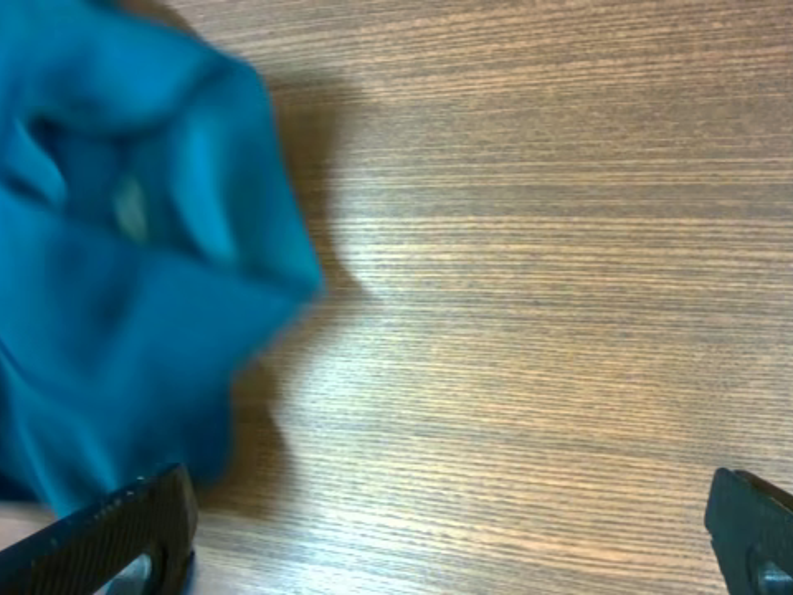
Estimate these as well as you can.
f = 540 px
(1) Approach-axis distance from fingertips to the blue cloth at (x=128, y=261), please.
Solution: 16.0 cm
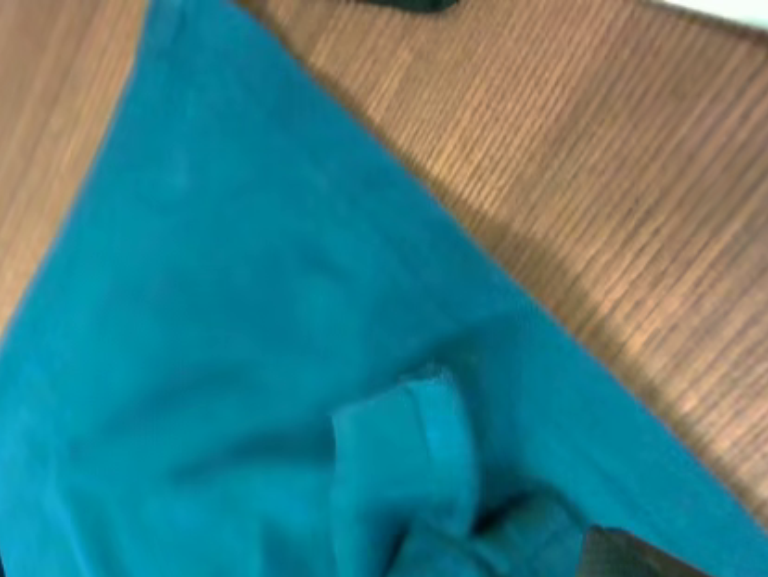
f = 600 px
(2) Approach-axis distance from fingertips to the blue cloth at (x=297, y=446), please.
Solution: 9.6 cm
